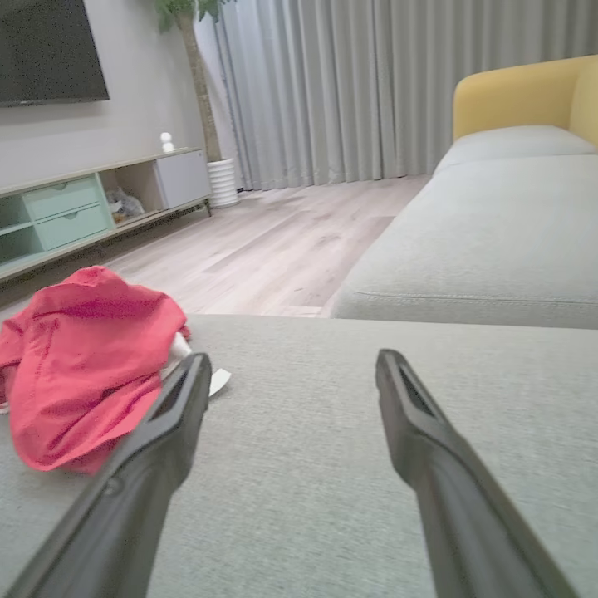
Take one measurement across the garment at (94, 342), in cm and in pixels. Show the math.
Physical size ≈ 15.6 cm
Edges: (14, 446), (139, 285)
Apparent size = √((139 − 14)² + (446 − 285)²) = 204 px
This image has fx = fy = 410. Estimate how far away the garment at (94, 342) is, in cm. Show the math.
Depth = focal length × physical size / apparent size = 410 × 15.6 / 204 = 31.4 cm
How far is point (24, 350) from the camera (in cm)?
32.3
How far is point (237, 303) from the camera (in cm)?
150.0
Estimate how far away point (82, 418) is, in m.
0.290
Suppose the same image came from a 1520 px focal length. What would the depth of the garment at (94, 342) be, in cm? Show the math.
Depth = focal length × physical size / apparent size = 1520 × 15.6 / 204 = 116.2 cm
